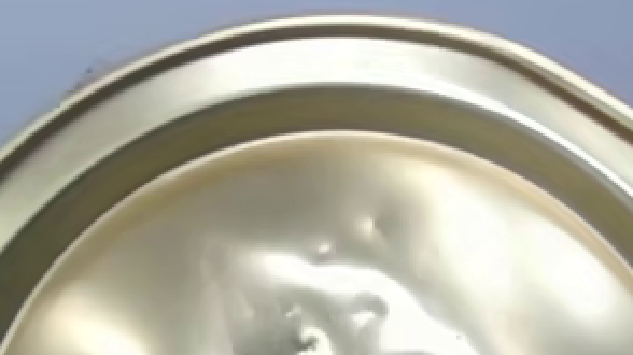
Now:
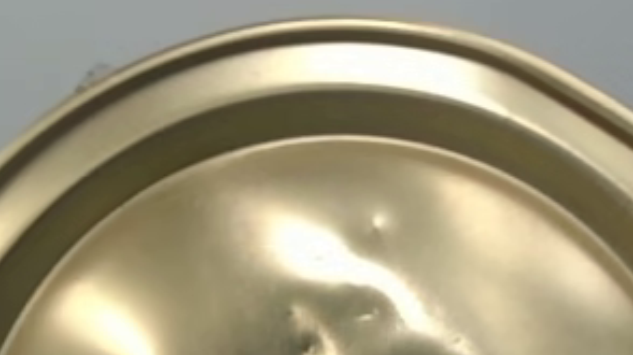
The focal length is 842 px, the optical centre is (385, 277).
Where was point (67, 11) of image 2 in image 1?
out of view
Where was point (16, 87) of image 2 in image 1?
out of view
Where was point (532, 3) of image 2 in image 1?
out of view
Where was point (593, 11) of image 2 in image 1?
out of view
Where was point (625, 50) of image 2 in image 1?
out of view
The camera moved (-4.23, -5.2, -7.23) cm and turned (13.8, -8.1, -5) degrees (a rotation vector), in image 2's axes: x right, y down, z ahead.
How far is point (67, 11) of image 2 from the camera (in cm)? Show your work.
Match in image 1: out of view, so can't triangulate
Depth by eye: about 36.6 cm
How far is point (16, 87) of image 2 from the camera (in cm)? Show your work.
Match in image 1: out of view, so can't triangulate
Depth by eye: about 36.8 cm
